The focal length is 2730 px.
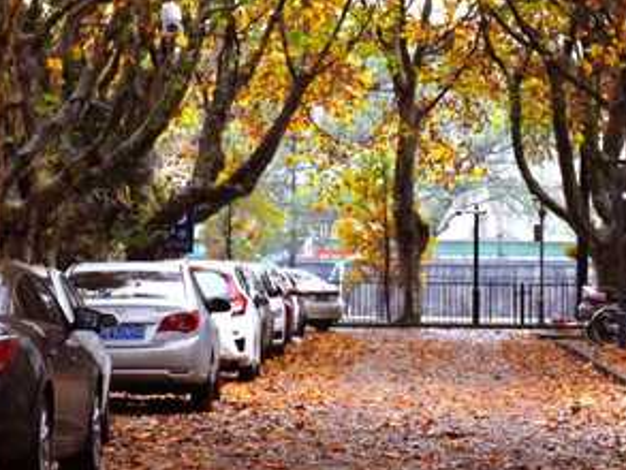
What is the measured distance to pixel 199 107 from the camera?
228 ft

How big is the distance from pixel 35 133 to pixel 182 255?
82.0 ft

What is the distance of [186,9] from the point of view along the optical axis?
4204 cm

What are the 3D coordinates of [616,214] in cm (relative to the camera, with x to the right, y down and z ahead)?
(660, -44, 5921)

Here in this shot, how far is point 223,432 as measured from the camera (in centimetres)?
2619

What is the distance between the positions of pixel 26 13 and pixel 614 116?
1447 cm

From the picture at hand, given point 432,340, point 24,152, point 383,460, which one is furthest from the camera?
point 432,340

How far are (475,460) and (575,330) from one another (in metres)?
45.2

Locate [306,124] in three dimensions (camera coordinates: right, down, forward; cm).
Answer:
(-15, -254, 6300)

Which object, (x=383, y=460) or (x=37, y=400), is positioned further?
(x=383, y=460)

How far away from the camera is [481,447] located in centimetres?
2390

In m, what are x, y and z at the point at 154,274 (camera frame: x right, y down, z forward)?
(-1.75, 0.44, 30.25)

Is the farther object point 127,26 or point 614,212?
point 614,212

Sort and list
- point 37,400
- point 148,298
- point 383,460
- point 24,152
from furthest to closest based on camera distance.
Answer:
point 24,152
point 148,298
point 383,460
point 37,400

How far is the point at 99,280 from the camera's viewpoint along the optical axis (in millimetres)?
29969

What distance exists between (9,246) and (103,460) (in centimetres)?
1778

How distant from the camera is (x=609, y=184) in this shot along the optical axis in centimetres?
5748

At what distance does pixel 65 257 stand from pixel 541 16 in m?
11.2

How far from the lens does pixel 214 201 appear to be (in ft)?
163

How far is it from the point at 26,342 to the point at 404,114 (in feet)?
168

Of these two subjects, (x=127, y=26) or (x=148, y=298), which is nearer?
(x=148, y=298)

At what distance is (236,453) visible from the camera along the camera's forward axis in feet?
76.1

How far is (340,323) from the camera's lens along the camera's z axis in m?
77.6
